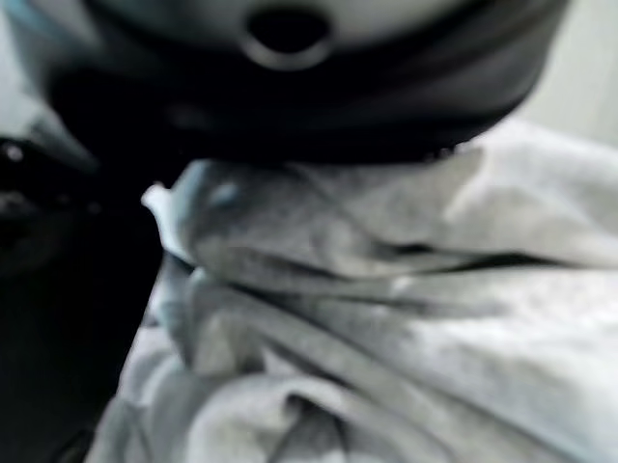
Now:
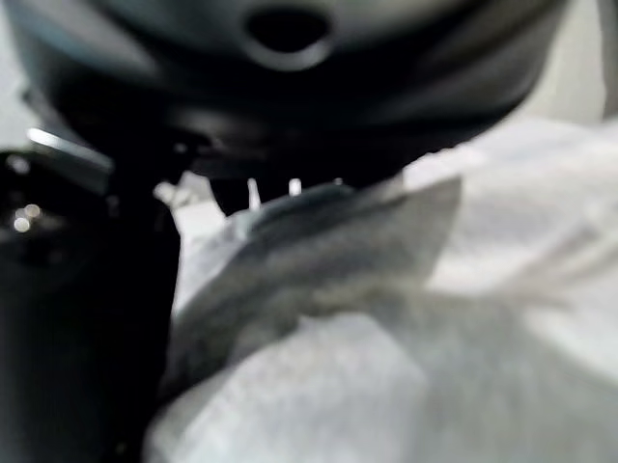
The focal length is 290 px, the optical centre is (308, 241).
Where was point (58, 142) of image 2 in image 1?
moved
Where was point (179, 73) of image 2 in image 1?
on the gripper
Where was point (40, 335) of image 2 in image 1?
on the gripper
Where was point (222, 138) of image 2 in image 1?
on the gripper
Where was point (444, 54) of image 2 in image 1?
on the gripper
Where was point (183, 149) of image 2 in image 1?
on the gripper
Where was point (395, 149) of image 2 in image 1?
on the gripper
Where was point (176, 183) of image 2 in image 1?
on the gripper
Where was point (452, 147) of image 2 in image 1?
on the gripper
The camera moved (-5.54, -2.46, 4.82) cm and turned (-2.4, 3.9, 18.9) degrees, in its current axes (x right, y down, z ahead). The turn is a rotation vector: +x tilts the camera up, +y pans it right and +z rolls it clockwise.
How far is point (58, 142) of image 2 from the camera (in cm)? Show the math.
Match in image 1: it moved, so can't triangulate
Depth ~ 5.5 cm
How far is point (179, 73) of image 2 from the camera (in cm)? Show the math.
Match in image 1: it moves with the camera, so can't triangulate
Depth ~ 4.9 cm
